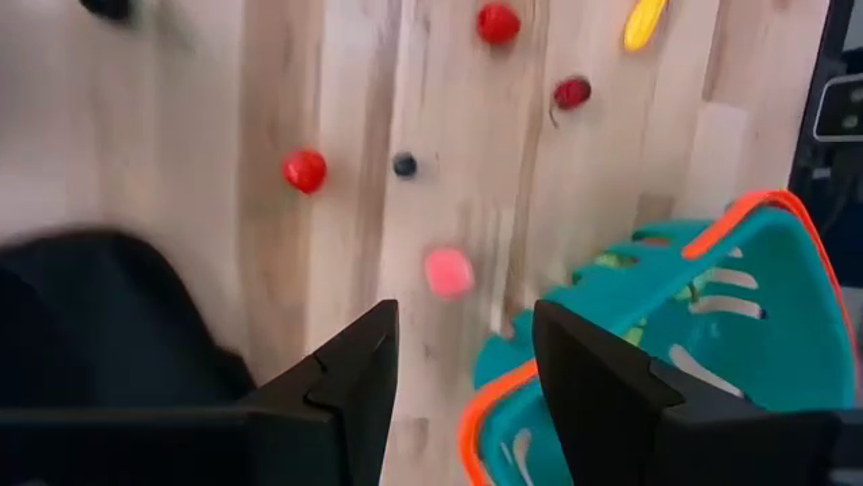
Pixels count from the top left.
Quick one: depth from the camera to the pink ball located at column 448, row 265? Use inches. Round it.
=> 11 inches
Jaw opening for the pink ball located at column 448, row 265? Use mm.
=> 29 millimetres
